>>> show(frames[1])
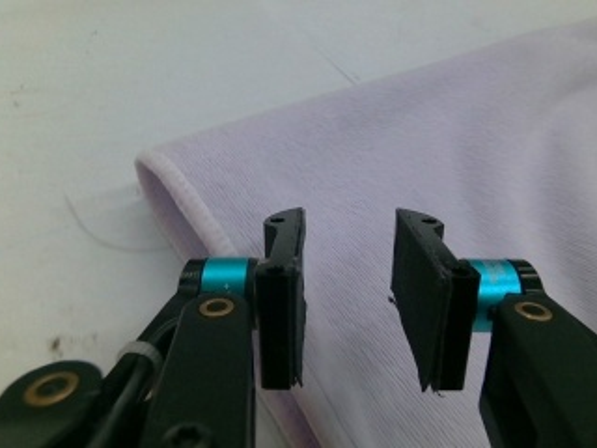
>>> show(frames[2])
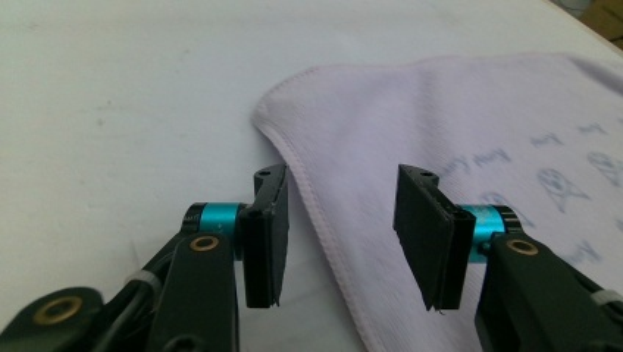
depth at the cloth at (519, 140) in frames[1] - 198 mm
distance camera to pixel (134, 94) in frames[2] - 146 mm
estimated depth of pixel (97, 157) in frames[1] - 160 mm
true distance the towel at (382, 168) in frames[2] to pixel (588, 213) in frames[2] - 121 mm
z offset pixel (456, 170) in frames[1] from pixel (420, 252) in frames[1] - 93 mm
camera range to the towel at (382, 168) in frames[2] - 157 mm
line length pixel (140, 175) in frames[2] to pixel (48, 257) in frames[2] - 39 mm
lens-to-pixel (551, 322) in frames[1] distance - 65 mm
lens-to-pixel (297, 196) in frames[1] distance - 154 mm
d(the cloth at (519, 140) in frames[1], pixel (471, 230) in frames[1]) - 70 mm
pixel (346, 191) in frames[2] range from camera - 143 mm
